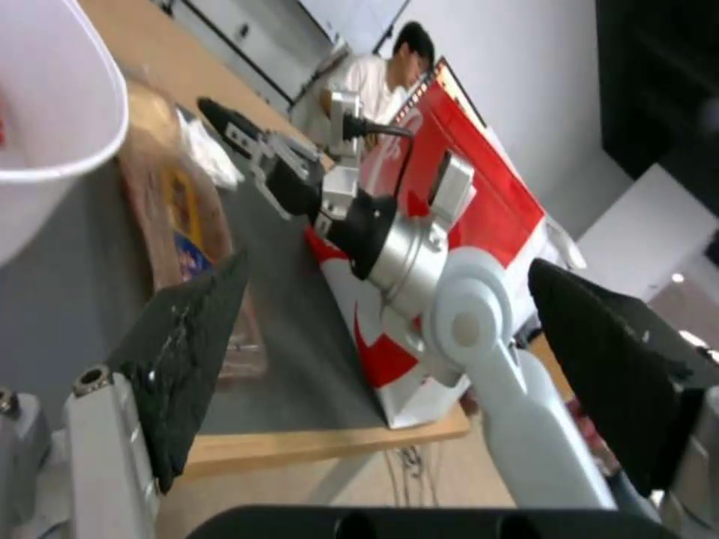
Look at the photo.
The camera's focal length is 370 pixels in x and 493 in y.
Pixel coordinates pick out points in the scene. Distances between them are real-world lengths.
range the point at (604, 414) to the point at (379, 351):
38 cm
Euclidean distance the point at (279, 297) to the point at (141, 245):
15 cm
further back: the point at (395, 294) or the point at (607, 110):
the point at (607, 110)
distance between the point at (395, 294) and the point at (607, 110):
591 cm
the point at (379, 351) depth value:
47 cm
